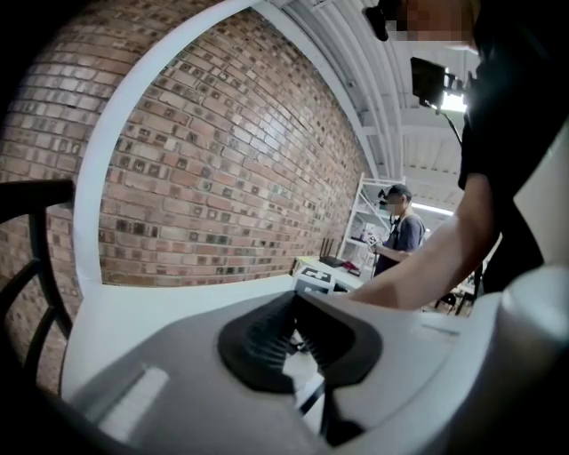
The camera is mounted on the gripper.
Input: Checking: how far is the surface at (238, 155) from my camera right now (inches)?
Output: Around 25.0in.
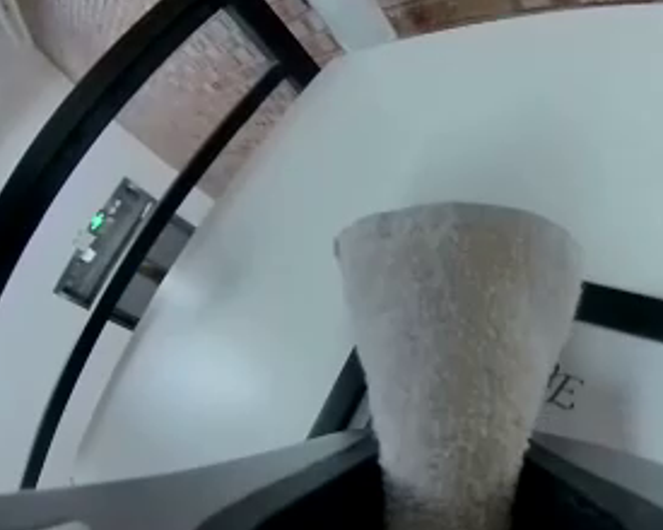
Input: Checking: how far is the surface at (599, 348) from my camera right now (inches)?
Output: Around 3.9in.
